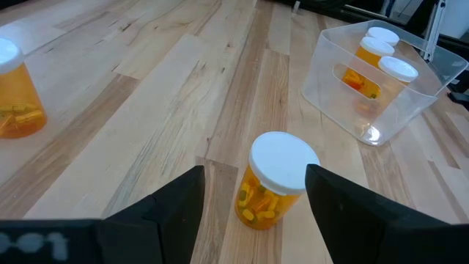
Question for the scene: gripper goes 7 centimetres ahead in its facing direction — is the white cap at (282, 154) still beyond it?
nope
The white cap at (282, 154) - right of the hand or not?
yep
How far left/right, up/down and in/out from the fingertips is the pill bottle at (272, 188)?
right: 1.2 centimetres, down: 2.4 centimetres, forward: 2.7 centimetres
